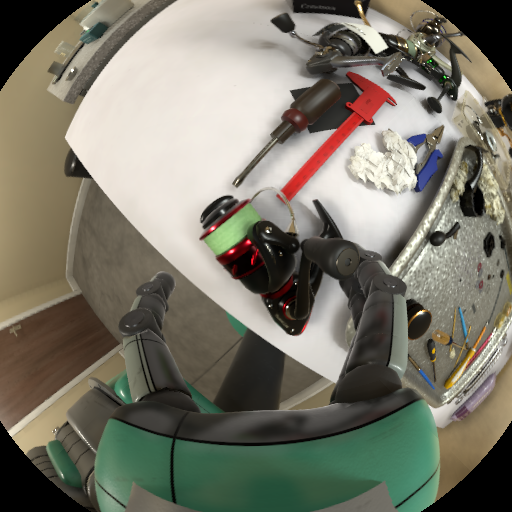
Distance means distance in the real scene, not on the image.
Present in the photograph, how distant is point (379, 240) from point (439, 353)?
221mm

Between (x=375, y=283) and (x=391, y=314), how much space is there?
0.071 feet

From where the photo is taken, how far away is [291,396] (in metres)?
1.105

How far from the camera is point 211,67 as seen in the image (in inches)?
5.43

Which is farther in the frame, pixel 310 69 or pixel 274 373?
pixel 274 373

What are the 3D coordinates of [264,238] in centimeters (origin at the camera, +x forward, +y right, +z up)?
(9.7, 0.5, 0.9)

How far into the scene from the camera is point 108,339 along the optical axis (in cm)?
132.8

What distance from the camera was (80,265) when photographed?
1346 millimetres

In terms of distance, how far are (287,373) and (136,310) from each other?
128.1 cm

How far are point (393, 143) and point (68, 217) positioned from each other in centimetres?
218.2

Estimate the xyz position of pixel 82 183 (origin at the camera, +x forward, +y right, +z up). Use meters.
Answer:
(1.038, -1.574, 0.658)

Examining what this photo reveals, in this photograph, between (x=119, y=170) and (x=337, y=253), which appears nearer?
(x=337, y=253)

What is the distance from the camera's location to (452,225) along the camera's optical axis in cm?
11.9

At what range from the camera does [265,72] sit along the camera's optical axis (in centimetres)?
13.1

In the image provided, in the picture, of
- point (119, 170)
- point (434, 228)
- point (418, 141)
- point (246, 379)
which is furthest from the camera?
point (246, 379)

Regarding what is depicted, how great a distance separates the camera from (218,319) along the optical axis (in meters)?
1.072

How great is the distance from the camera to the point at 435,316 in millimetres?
140

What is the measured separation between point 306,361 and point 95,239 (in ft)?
6.045

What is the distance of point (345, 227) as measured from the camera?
15.2cm

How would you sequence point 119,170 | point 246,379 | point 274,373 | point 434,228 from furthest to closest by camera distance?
point 274,373
point 246,379
point 119,170
point 434,228

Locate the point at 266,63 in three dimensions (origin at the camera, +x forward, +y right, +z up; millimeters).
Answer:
(127, 12, 222)

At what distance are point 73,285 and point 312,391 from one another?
263.5 cm
